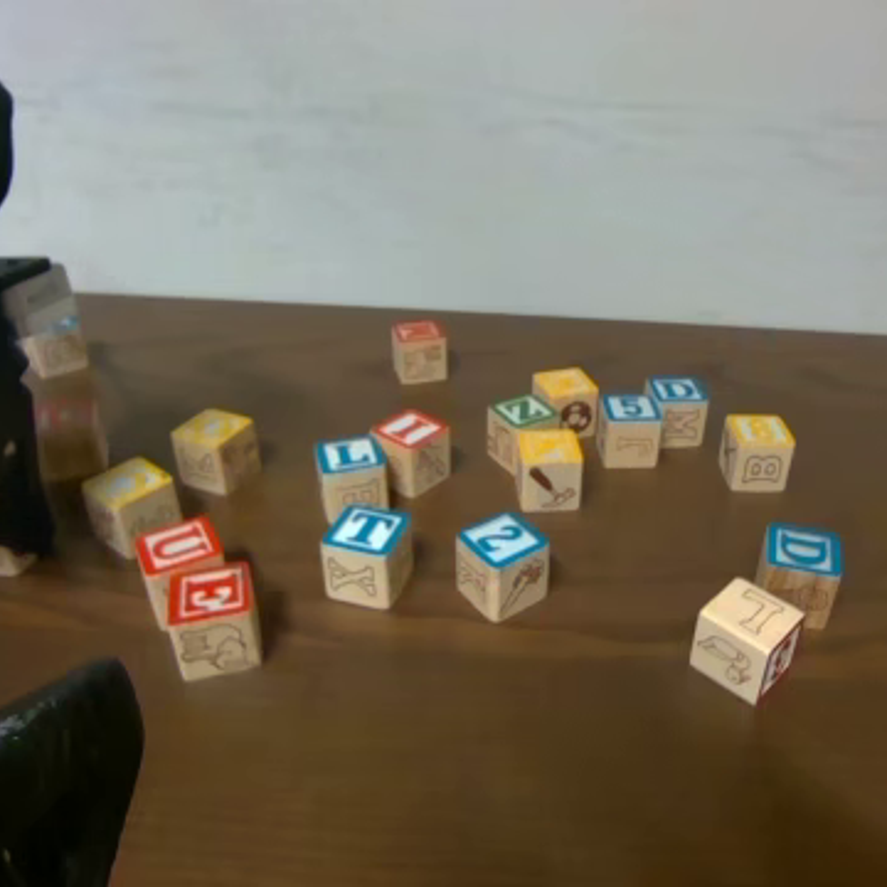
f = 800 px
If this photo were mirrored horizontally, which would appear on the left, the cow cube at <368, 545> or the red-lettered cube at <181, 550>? The cow cube.
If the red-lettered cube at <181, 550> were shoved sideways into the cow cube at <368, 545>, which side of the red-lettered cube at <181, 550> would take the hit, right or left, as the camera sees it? Right.
